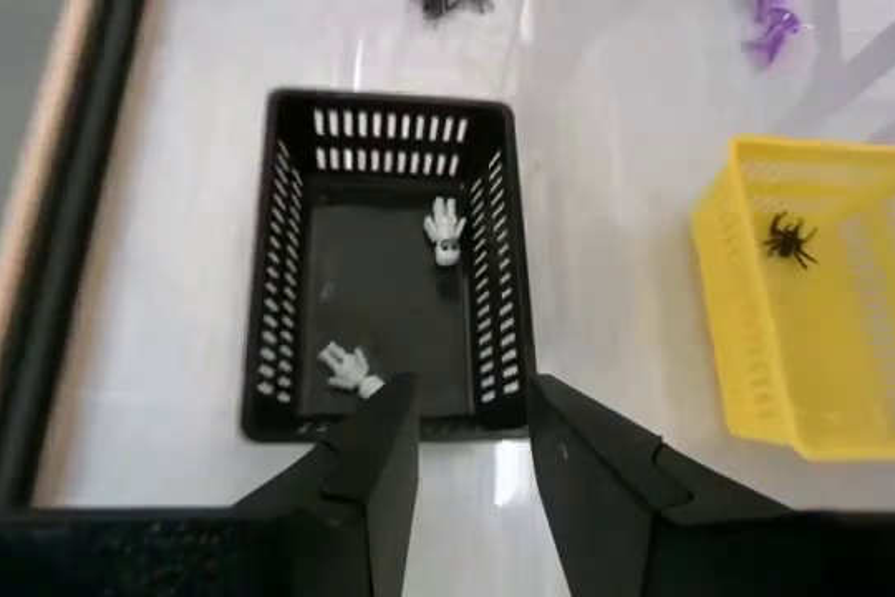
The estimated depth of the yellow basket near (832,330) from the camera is 292 mm.
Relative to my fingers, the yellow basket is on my right.
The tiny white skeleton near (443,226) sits 174 mm from the gripper's fingertips.
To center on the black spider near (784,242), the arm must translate right.
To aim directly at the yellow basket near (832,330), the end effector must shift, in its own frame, down.
